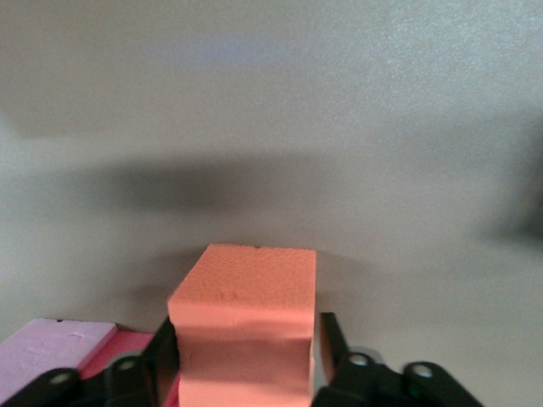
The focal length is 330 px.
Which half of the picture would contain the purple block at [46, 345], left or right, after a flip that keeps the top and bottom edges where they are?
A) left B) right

B)

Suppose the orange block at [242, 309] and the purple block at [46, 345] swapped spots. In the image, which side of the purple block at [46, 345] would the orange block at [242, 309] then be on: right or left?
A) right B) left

B)

